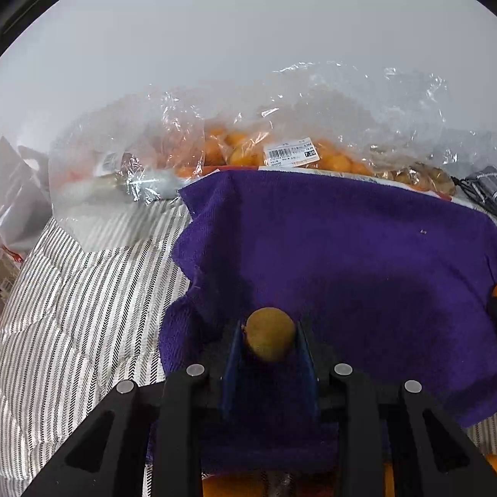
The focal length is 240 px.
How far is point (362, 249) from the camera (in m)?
0.18
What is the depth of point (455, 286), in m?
0.16
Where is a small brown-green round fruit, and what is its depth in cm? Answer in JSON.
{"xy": [270, 339], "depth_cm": 10.5}
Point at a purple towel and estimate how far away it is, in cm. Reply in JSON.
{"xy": [348, 260], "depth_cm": 17.4}
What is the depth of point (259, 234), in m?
0.18
